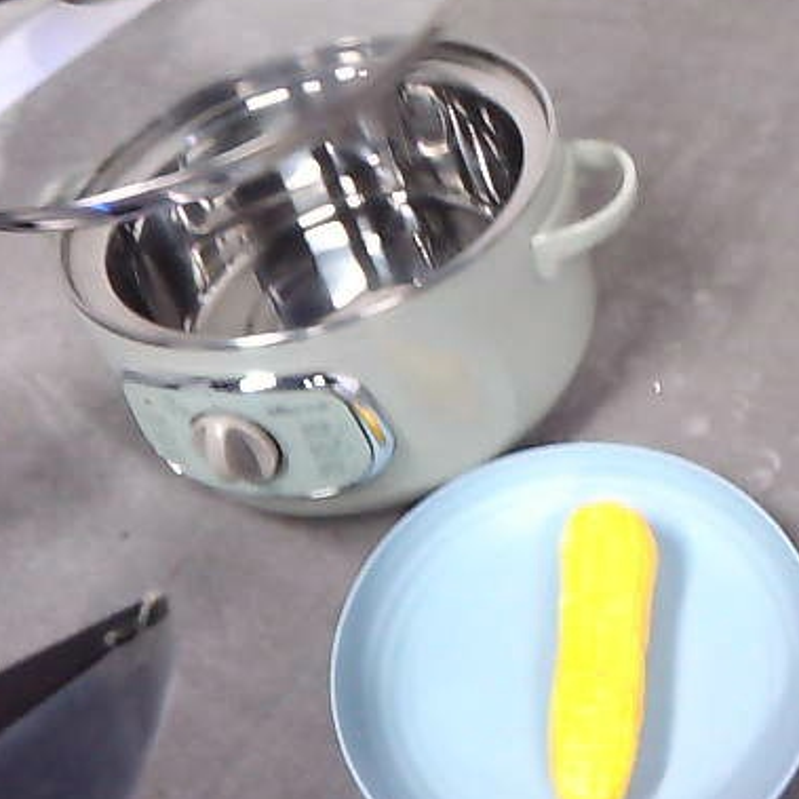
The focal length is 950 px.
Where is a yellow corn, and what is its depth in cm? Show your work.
Pixel: (610, 557)
Endpoints: (557, 660), (643, 665)
Span in pixels = √((643 − 557)² + (665 − 660)²) = 86 px
True span ≈ 3.3 cm
Distance = focal length × true span / span in pixels = 950 × 3.3 / 86 = 36.5 cm
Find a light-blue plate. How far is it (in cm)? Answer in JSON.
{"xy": [445, 635], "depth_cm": 41.7}
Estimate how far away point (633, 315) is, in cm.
53.3
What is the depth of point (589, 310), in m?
0.477
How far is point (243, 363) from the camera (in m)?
0.376
